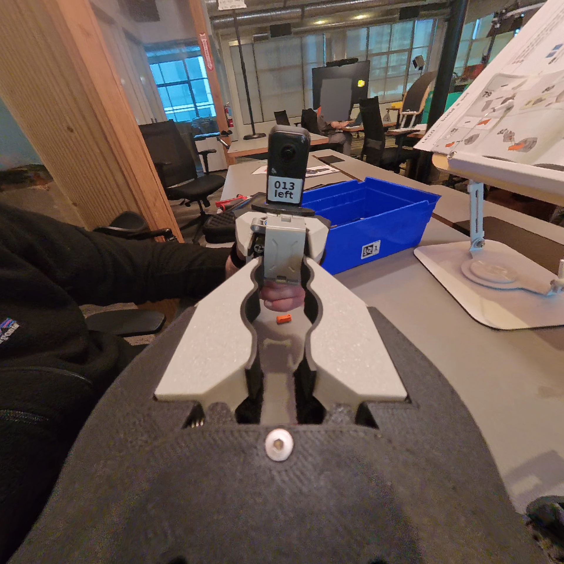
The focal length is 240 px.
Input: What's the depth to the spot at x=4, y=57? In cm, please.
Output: Depth: 43.0 cm.
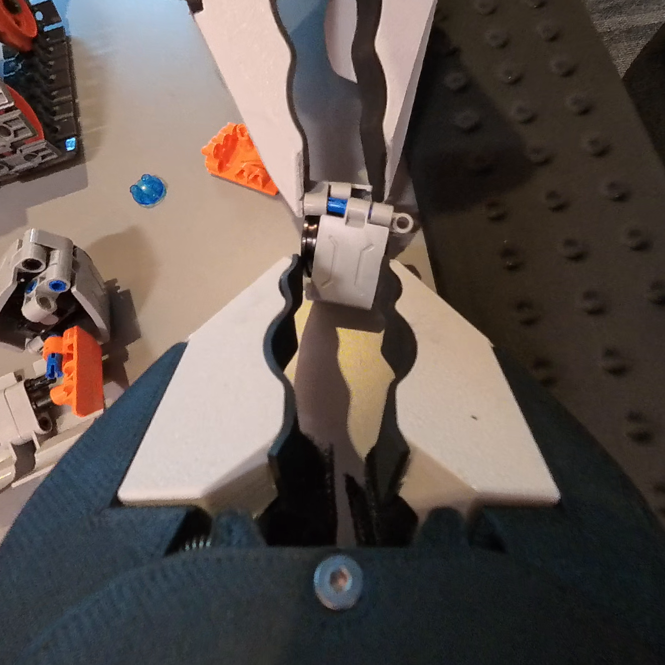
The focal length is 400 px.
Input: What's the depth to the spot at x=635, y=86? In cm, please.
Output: Depth: 19.3 cm.
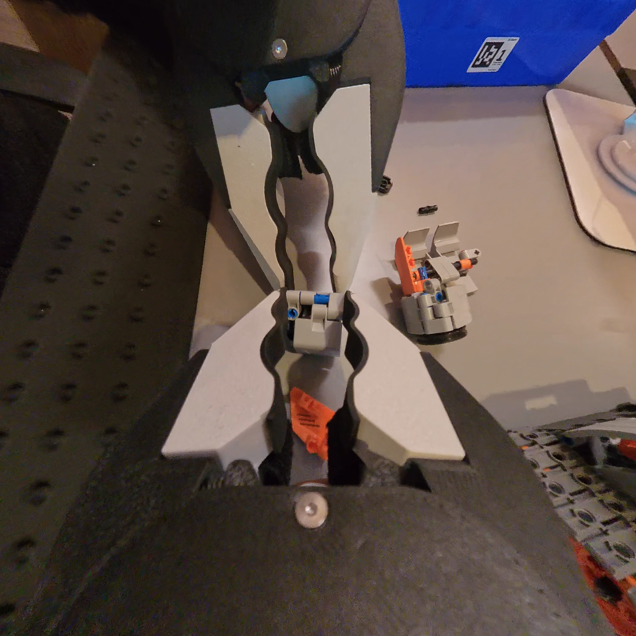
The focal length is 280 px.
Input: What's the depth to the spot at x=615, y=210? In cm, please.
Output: Depth: 27.7 cm.
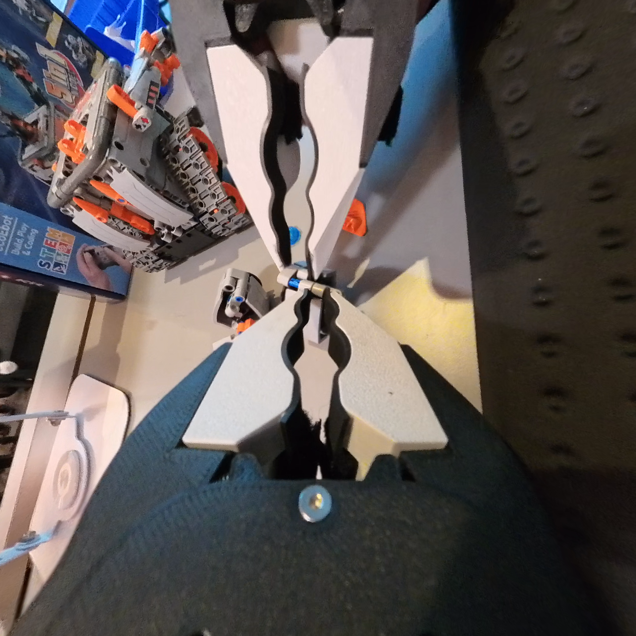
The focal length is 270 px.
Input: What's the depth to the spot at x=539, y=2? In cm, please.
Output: Depth: 14.0 cm.
